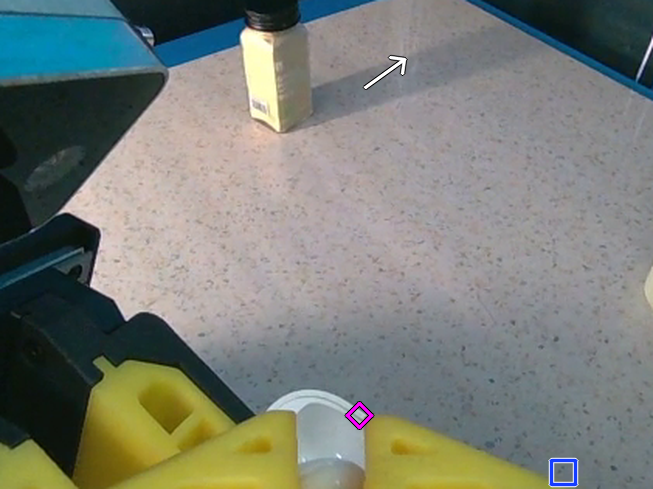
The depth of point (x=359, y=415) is 4 inches.
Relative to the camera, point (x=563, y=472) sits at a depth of 12 inches.
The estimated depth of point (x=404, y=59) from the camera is 24 inches.
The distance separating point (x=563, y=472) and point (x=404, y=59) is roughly 16 inches.
